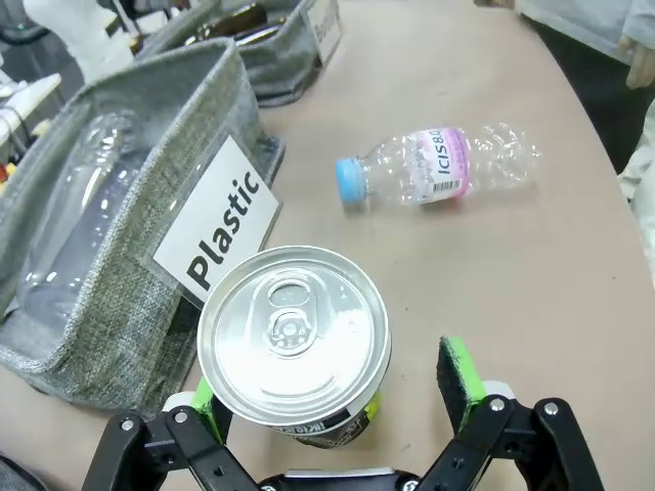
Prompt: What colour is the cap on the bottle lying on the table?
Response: The cap is light blue.

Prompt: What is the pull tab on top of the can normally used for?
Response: Opening the can

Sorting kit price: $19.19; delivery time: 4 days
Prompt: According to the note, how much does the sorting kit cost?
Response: $19.19

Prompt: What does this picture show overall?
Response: A gripper is positioned around an upright can on a tan table, with a clear bottle lying nearby and grey fabric bins on the left, one labelled Plastic.

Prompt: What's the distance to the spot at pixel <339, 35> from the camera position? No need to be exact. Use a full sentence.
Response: The distance from the camera to the spot at pixel <339, 35> is 50cm.

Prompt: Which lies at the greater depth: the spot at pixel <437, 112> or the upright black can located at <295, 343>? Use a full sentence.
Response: Of the spot at pixel <437, 112> and the upright black can located at <295, 343>, the one sitting further away is the spot at pixel <437, 112>.

